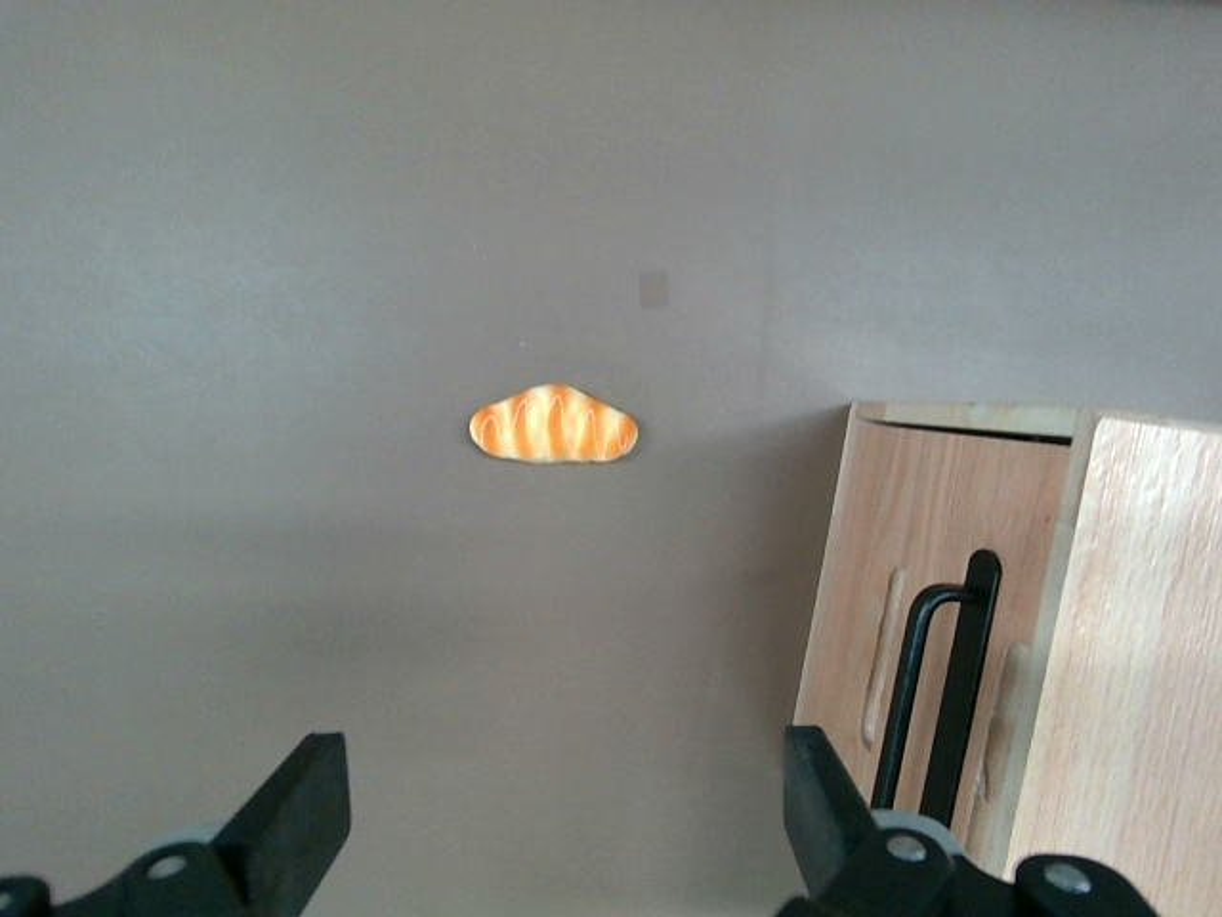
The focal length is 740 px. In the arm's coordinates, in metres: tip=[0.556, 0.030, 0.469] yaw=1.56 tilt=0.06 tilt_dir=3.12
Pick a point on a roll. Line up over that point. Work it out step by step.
Roll: at (554, 426)
Going straight down, the gripper lands at: (599, 472)
Error right in the image ~ -0.034 m
Error up in the image ~ 0.041 m
Image right, in the arm's axes = (cos(yaw), sin(yaw)) = (cos(1.56), sin(1.56)) = (0.011, 1.000)
Image up, in the arm's axes = (-sin(yaw), cos(yaw)) = (-1.000, 0.011)
Move = error right * image right + error up * image up = -0.034 * (0.011, 1.000) + 0.041 * (-1.000, 0.011) = (-0.041, -0.034) m
Target = tip + move = (0.556, 0.030) + (-0.041, -0.034) = (0.515, -0.004) m
Length of the move = sqrt((-0.041)**2 + (-0.034)**2) = 0.053 m
Lined up to begin with (within 0.02 m)? 0.053 >= 0.02, so no
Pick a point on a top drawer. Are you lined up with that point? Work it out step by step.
Top drawer: at (1014, 575)
Going straight down, the gripper lands at: (599, 472)
Error right in the image ~ 0.200 m
Error up in the image ~ -0.020 m
Image right, in the arm's axes = (cos(yaw), sin(yaw)) = (cos(1.56), sin(1.56)) = (0.011, 1.000)
Image up, in the arm's axes = (-sin(yaw), cos(yaw)) = (-1.000, 0.011)
Move = error right * image right + error up * image up = 0.200 * (0.011, 1.000) + (-0.020) * (-1.000, 0.011) = (0.022, 0.200) m
Target = tip + move = (0.556, 0.030) + (0.022, 0.200) = (0.578, 0.230) m
Length of the move = sqrt(0.022**2 + 0.200**2) = 0.201 m
Lined up (within 0.02 m)? 0.201 >= 0.02, so no
